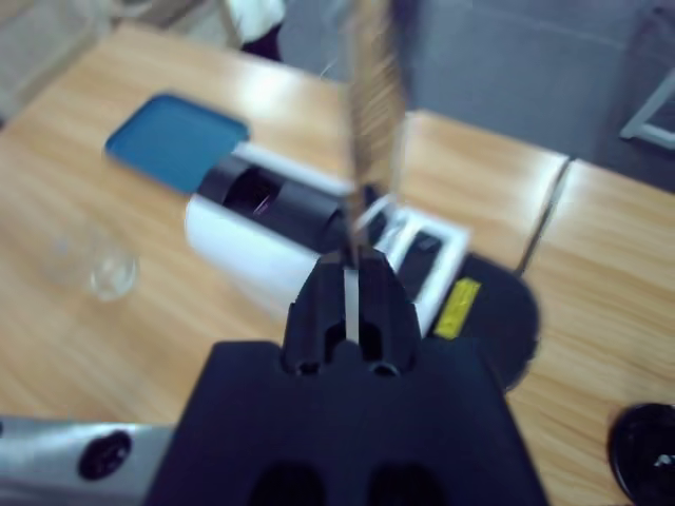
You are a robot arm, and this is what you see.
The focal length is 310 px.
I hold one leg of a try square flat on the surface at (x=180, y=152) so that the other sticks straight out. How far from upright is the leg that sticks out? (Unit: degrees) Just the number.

0

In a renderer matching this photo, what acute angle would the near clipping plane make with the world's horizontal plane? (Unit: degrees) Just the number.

27

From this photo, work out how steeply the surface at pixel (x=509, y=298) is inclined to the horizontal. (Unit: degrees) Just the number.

1

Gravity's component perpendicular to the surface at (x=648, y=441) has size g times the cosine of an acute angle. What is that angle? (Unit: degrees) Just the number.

3

